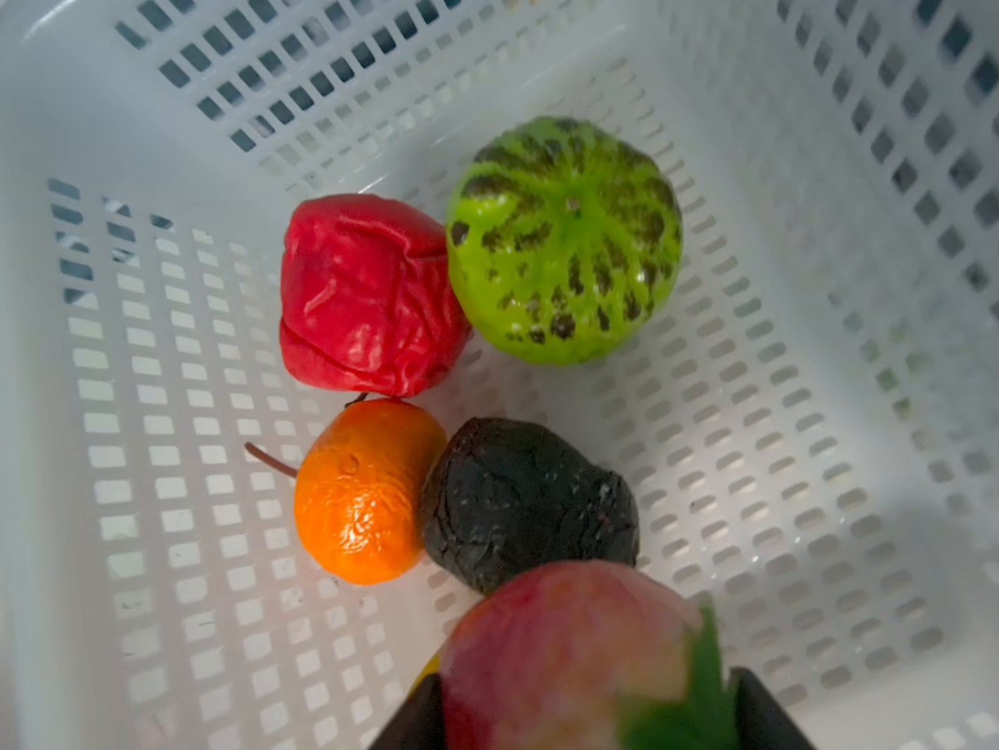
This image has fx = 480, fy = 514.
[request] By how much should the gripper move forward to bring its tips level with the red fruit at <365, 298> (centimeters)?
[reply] Still 9.3 centimeters.
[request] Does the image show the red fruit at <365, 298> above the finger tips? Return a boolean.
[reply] True.
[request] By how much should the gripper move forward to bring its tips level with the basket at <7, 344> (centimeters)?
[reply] Still 6.4 centimeters.
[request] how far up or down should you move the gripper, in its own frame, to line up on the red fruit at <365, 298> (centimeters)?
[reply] It's 4.8 centimeters up.
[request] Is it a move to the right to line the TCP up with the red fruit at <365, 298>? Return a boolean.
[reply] False
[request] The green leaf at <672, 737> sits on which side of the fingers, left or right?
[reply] right
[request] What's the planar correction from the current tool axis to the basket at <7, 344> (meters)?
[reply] You'd move 0.159 meters to the left and 0.044 meters up.
